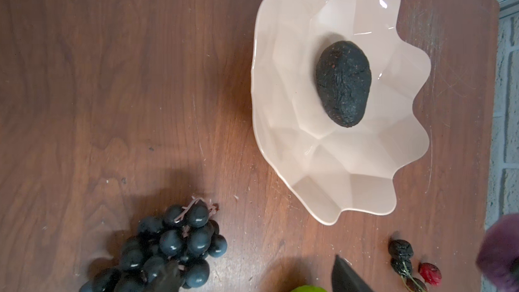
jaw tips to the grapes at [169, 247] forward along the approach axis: 2.0 inches
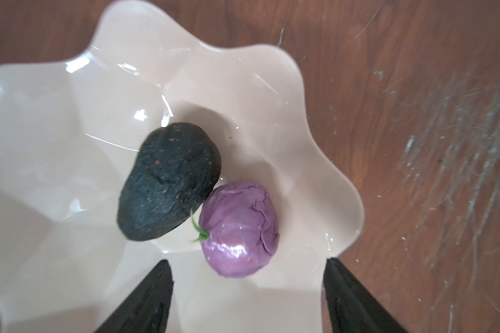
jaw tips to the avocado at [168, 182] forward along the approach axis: 2.0 inches
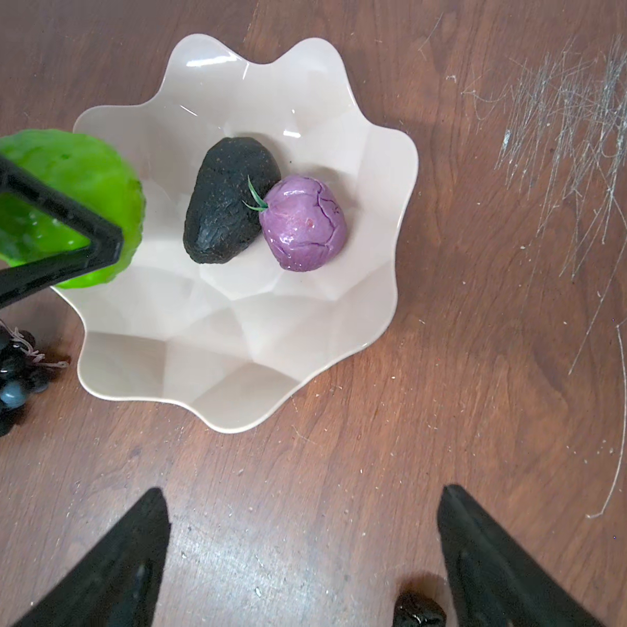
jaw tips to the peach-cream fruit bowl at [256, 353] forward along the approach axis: 5.6 inches
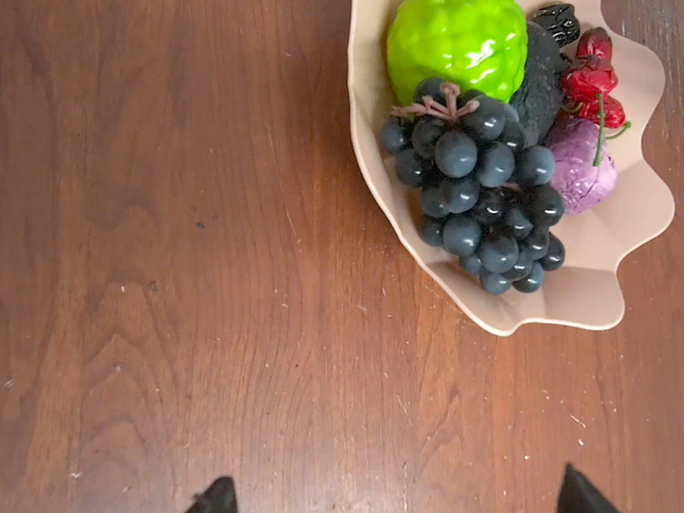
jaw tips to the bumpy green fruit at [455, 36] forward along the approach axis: 6.5 inches
